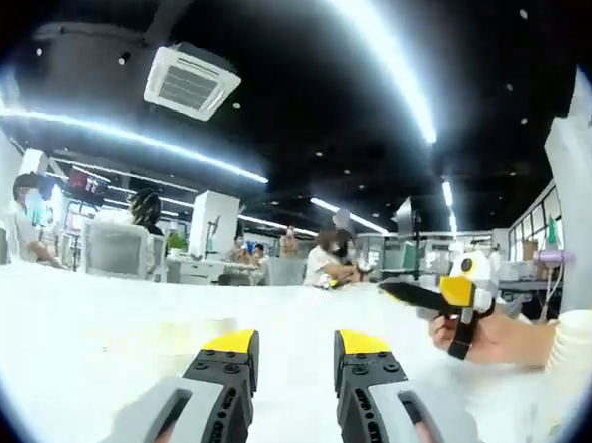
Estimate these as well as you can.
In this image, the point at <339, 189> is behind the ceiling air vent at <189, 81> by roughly 9.5 ft.
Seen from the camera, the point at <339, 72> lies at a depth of 5.7 ft.
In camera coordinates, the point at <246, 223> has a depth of 19.4 ft.
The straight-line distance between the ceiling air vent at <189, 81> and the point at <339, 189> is 11.8 ft.
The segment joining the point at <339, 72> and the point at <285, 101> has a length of 2.5 ft.
